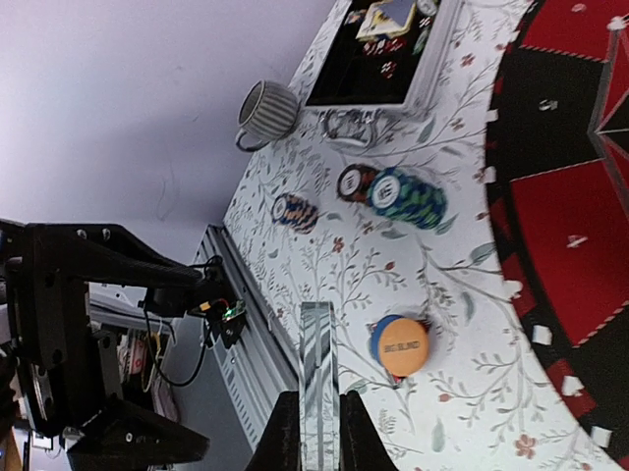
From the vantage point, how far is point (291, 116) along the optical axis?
20.48 inches

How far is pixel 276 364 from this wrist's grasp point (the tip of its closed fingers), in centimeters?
34.3

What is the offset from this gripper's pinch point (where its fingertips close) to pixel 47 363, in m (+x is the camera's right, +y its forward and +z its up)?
(-0.129, 0.022, -0.009)

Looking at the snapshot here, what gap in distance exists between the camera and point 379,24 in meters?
0.377

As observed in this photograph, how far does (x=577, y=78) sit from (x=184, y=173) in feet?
2.238

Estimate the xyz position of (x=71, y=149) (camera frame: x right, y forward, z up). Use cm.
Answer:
(-49.2, 53.5, 16.9)

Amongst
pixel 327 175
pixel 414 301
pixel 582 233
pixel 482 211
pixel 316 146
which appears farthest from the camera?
pixel 316 146

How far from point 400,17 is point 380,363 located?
0.397m

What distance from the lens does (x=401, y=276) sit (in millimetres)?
298

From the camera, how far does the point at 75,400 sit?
139 millimetres

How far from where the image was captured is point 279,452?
0.062 meters

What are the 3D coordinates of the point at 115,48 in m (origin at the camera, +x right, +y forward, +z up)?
(-0.377, 0.484, 0.348)

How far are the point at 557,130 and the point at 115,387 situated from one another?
36.2 cm

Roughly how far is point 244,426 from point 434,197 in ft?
1.331

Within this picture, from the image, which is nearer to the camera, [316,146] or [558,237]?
[558,237]

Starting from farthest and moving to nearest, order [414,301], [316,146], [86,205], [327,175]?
1. [86,205]
2. [316,146]
3. [327,175]
4. [414,301]

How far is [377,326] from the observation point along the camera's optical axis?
0.287 metres

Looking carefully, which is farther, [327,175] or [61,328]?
[327,175]

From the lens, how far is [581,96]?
18.9 cm

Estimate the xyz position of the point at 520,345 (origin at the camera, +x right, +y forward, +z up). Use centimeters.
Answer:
(14.3, 19.6, -7.9)

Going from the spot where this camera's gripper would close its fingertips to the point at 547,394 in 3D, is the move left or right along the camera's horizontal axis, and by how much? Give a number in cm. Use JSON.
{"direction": "right", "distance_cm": 15.3}

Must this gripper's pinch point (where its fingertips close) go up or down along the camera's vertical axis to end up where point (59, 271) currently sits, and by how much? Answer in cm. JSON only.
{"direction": "up", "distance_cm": 3.6}

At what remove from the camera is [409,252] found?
0.981 feet

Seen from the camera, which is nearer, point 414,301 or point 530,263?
point 530,263

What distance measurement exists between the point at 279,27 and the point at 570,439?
76.3 centimetres

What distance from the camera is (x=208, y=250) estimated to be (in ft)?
2.320

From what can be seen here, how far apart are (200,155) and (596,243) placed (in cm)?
67.8
